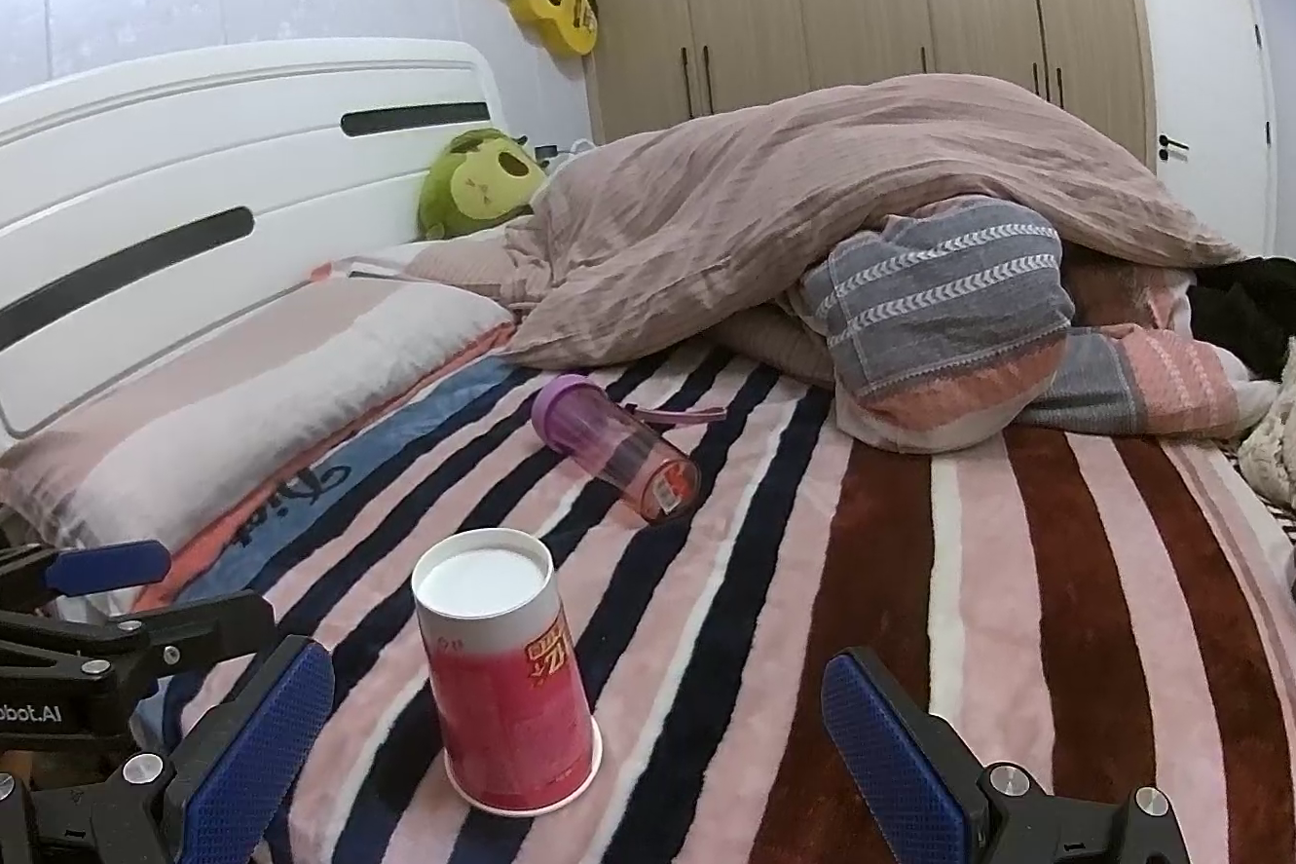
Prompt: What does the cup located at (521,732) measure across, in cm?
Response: approximately 5.9 centimeters

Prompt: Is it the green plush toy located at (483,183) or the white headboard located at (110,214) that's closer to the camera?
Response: the white headboard

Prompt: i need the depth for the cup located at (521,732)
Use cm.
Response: approximately 23.3 centimeters

